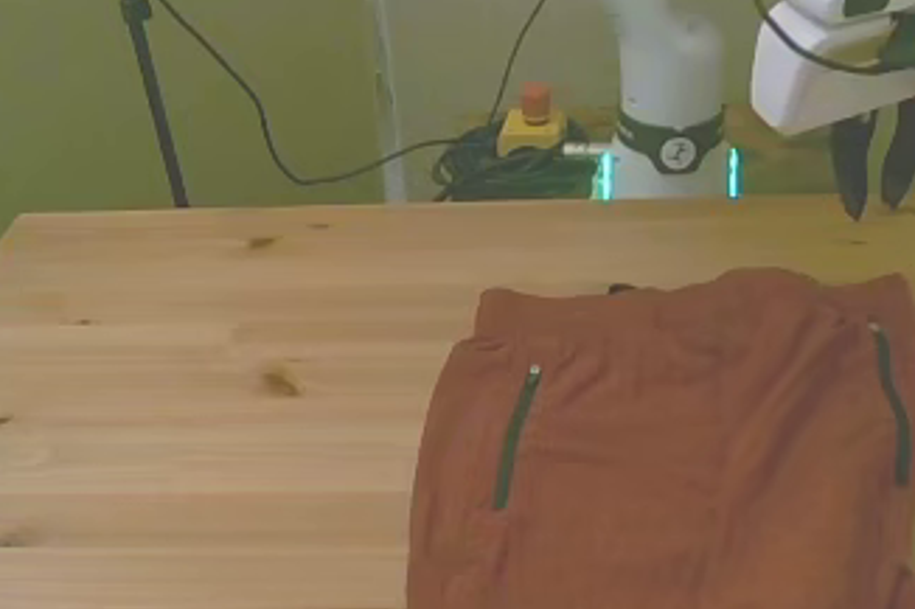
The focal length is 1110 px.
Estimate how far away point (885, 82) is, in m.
0.697
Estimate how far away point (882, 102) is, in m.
0.717
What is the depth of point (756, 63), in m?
0.686
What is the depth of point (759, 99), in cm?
69.2
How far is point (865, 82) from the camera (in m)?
0.690
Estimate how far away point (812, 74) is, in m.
0.668
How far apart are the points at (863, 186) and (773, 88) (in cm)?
12.7
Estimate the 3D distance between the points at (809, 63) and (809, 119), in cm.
4.6
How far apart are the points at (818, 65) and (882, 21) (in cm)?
4.4
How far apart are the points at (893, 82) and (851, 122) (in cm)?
3.8
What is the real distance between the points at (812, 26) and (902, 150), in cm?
15.3
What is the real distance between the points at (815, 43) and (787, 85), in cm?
3.0
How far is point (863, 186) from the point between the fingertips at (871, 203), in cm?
3.7
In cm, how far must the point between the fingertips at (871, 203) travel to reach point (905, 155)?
4.6
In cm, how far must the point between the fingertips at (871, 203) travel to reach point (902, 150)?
5.0
